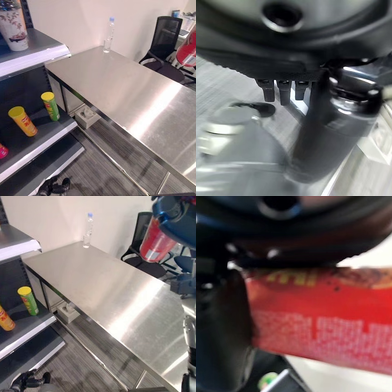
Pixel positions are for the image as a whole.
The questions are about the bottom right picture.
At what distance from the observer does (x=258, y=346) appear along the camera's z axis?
0.076 m

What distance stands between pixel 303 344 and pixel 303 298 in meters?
0.023

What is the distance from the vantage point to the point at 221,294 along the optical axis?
5.0 centimetres

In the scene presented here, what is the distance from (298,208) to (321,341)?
0.178ft

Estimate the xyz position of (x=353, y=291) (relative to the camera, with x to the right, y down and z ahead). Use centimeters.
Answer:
(2.7, -0.1, 6.1)

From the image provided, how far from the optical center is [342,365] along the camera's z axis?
7.2 cm

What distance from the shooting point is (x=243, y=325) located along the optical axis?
2.48 inches

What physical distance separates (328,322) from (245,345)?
0.042 m

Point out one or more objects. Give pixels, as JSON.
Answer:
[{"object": "red can", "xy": [339, 320]}]

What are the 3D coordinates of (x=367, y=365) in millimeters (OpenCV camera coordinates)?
(35, 34, 64)

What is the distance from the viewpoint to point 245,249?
0.174ft

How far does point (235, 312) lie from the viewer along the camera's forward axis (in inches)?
2.24

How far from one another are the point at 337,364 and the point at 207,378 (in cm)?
6.4

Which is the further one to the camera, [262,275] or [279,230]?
[262,275]

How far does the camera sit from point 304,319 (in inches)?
2.50

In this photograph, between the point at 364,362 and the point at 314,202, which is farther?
the point at 364,362

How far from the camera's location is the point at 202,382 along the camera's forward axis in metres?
0.063
